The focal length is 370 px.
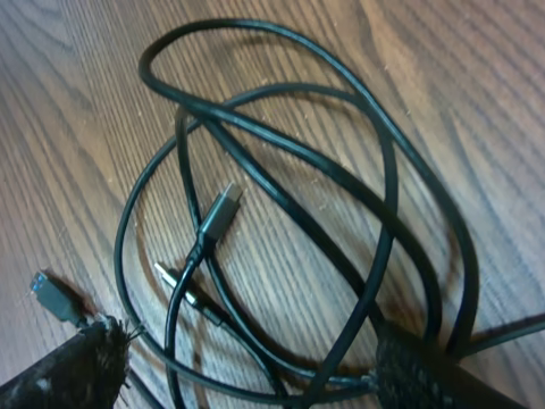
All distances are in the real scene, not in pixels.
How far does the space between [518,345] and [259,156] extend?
5.23 inches

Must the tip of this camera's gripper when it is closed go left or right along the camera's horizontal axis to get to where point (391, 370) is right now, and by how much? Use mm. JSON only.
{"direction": "right", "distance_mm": 32}

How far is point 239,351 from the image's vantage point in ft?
0.57

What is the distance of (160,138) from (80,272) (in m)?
0.09

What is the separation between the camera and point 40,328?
21.2 centimetres

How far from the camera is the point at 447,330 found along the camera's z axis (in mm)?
149

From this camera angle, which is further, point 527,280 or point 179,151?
point 179,151

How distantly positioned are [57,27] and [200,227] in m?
0.19

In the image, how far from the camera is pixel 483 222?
15.1 centimetres

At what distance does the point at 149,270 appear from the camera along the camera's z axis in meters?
0.20

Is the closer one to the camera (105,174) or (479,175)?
(479,175)

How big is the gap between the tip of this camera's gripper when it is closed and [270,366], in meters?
0.08

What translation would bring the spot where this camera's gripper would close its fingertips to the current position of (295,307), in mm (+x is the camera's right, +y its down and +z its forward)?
(15, 13, 74)

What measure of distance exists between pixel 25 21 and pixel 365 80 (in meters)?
0.25

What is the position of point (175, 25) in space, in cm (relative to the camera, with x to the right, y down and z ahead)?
(-5.7, -10.5, 21.3)

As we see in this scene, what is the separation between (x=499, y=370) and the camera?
14.2 centimetres

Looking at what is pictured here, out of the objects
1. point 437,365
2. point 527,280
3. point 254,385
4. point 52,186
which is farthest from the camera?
point 52,186

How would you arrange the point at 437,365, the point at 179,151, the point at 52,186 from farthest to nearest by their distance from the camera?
the point at 52,186
the point at 179,151
the point at 437,365

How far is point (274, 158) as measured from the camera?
0.597 feet

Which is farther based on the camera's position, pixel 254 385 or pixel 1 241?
pixel 1 241

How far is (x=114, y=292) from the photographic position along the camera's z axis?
0.655 ft

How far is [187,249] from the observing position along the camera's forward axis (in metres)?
0.19

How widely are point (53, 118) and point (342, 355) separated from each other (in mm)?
223

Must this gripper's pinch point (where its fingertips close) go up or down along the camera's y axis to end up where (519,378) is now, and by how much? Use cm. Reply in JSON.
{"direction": "down", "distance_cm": 3.0}

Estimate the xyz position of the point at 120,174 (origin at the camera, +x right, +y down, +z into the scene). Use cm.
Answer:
(-8.8, -1.7, 21.0)

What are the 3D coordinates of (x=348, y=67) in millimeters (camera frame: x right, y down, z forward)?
(36, -65, 175)

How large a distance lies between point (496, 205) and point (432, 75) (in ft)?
0.20
